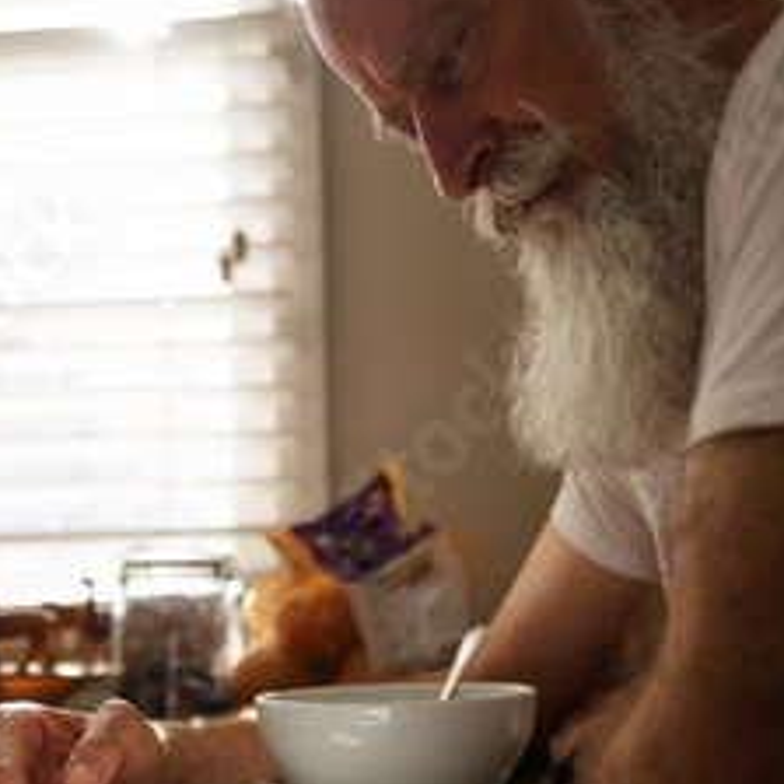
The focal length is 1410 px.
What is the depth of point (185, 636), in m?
1.42
